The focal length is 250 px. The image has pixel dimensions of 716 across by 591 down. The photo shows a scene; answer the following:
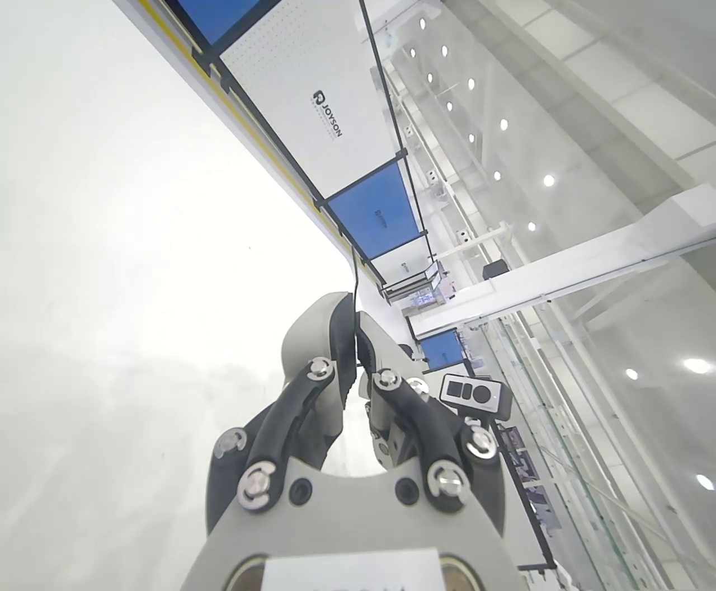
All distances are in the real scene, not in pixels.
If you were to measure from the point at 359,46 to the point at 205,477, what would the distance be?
1.85 metres

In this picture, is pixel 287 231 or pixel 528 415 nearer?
pixel 287 231

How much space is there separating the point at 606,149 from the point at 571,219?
780 millimetres

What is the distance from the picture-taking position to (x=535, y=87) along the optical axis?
3016 mm

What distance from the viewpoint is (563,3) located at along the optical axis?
2687mm

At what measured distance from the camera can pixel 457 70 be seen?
411.2cm

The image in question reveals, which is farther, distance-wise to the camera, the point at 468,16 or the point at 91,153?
the point at 468,16

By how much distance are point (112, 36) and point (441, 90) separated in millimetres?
5995

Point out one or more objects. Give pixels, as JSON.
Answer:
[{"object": "thin black zip tie", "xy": [356, 287]}]

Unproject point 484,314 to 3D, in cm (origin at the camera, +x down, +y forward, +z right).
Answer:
(19.5, 282.6, 155.0)

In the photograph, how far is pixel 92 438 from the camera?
12.7cm

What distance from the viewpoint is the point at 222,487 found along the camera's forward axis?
0.07 meters

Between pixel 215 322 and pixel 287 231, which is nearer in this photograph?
pixel 215 322

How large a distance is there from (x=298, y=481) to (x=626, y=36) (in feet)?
13.63

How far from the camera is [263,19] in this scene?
46.98 inches

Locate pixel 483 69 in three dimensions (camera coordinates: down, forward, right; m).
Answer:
(-3.334, 3.631, 1.978)

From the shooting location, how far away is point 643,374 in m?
2.96

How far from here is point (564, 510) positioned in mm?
3683
